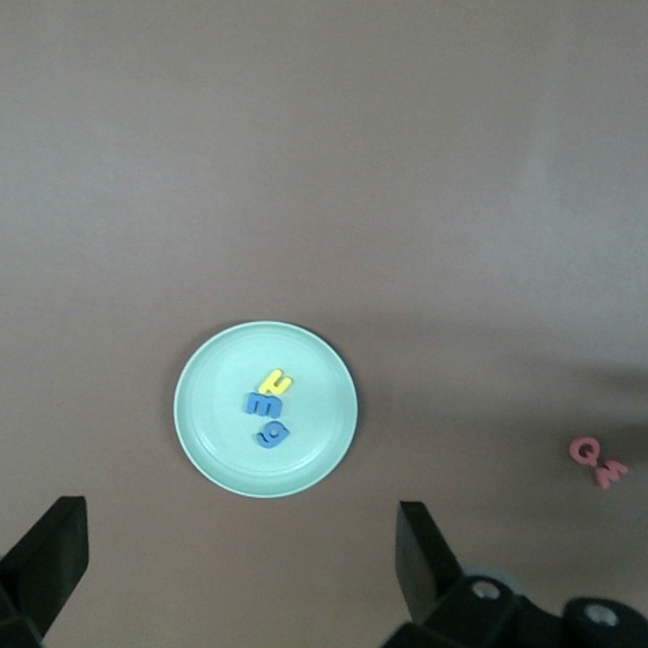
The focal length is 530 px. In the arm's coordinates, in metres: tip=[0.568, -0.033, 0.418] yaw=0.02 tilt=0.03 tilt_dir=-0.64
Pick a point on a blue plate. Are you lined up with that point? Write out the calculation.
Blue plate: at (252, 457)
Going straight down, the gripper lands at: (257, 344)
Offset right in the picture: about -0.010 m
Offset up in the picture: about -0.132 m
Picture right, in the arm's axes = (cos(yaw), sin(yaw)) = (cos(0.02), sin(0.02)) = (1.000, 0.020)
Picture up, in the arm's axes = (-sin(yaw), cos(yaw)) = (-0.020, 1.000)
Move = offset right * picture right + offset up * picture up = -0.010 * (1.000, 0.020) + (-0.132) * (-0.020, 1.000) = (-0.007, -0.132) m
Target = tip + move = (0.568, -0.033) + (-0.007, -0.132) = (0.561, -0.165) m
Distance to move = sqrt((-0.007)^2 + (-0.132)^2) = 0.132 m
Lined up (within 0.02 m)? 0.132 >= 0.02, so no
